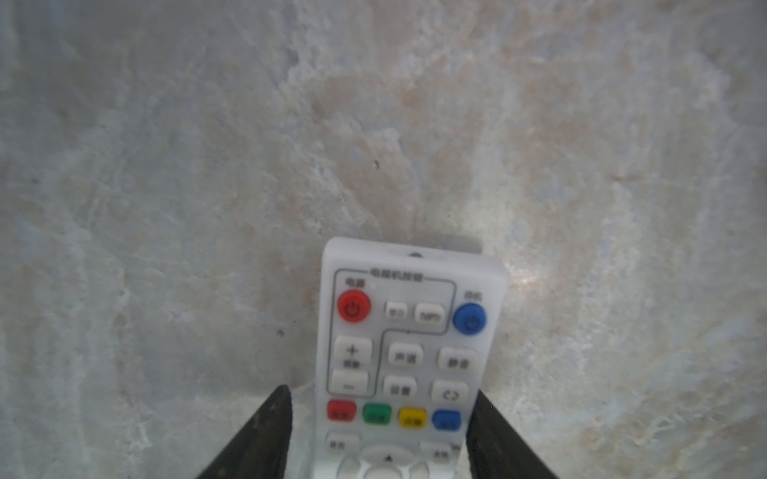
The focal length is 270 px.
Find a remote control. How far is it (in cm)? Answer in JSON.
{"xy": [408, 301], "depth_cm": 6.8}
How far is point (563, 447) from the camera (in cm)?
11.2
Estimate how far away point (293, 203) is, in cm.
7.8
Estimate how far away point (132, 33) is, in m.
0.064
